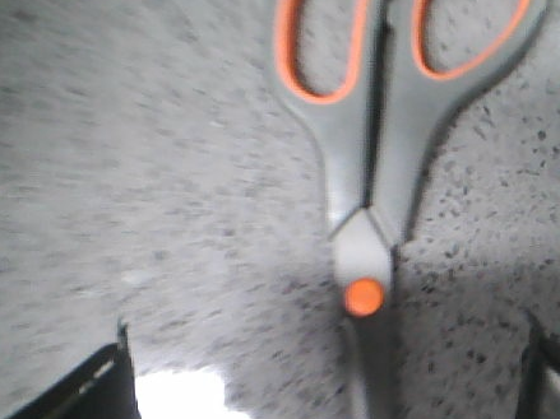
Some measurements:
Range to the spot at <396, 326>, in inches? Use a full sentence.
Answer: The spot at <396, 326> has a depth from the camera of 7.0in.
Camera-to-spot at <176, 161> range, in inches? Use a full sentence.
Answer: From the lens, the spot at <176, 161> is about 7.7in away.
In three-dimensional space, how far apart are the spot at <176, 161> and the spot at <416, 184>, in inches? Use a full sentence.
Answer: The segment joining the spot at <176, 161> and the spot at <416, 184> has a length of 2.9in.
